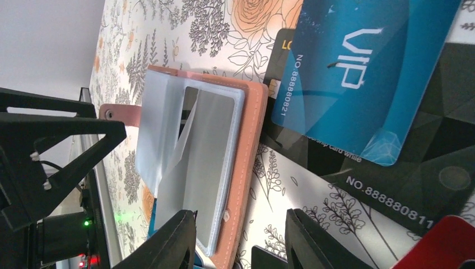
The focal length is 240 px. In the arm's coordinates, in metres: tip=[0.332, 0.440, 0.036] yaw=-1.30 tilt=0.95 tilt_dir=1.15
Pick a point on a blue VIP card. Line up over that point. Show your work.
Blue VIP card: at (368, 42)
Going straight down, the gripper lands at: (280, 213)
Error right in the picture ≈ 0.044 m
Error up in the picture ≈ 0.065 m
Picture right, in the arm's axes = (cos(yaw), sin(yaw)) = (cos(-1.30), sin(-1.30)) = (0.267, -0.964)
Picture up, in the arm's axes = (-sin(yaw), cos(yaw)) = (0.964, 0.267)
Move = error right · picture right + error up · picture up = 0.044 · (0.267, -0.964) + 0.065 · (0.964, 0.267) = (0.074, -0.025) m
Goal = tip + move = (0.332, 0.440) + (0.074, -0.025) = (0.406, 0.415) m
Length of the move = √(0.074² + (-0.025)²) = 0.078 m
Lined up before the move (within 0.02 m)? 0.078 ≥ 0.02, so no
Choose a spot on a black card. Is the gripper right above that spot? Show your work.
Black card: at (418, 190)
Going straight down, the gripper lands at: (280, 213)
Error right in the picture ≈ 0.053 m
Error up in the picture ≈ 0.015 m
Picture right, in the arm's axes = (cos(yaw), sin(yaw)) = (cos(-1.30), sin(-1.30)) = (0.267, -0.964)
Picture up, in the arm's axes = (-sin(yaw), cos(yaw)) = (0.964, 0.267)
Move = error right · picture right + error up · picture up = 0.053 · (0.267, -0.964) + 0.015 · (0.964, 0.267) = (0.029, -0.047) m
Goal = tip + move = (0.332, 0.440) + (0.029, -0.047) = (0.361, 0.393) m
Length of the move = √(0.029² + (-0.047)²) = 0.055 m
Lined up (within 0.02 m)? 0.055 ≥ 0.02, so no
